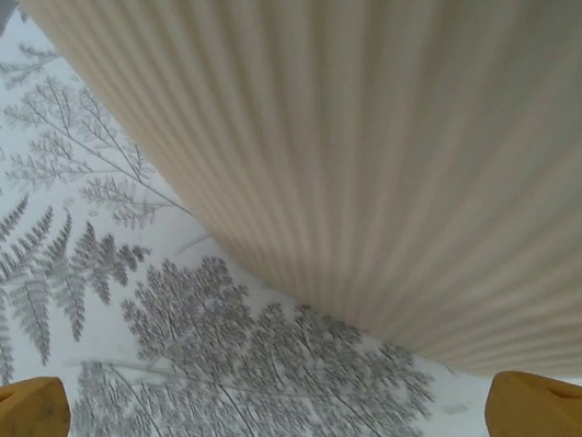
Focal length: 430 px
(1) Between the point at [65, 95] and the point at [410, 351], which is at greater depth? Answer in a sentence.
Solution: Between the point at [65, 95] and the point at [410, 351], the greater distance from the camera belongs to the point at [65, 95].
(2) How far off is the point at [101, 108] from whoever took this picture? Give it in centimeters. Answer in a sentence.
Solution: From where the picture was taken, the point at [101, 108] is about 25.5 cm away.
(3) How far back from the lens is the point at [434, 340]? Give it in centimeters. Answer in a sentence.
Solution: Seen from the camera, the point at [434, 340] lies at a depth of 15.2 cm.
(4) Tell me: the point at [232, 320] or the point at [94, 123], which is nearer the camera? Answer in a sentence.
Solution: In the comparison between the point at [232, 320] and the point at [94, 123], the closer to the camera is the point at [232, 320].
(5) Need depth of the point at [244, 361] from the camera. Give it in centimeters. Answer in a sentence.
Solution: The photo places the point at [244, 361] at a depth of 18.9 cm.
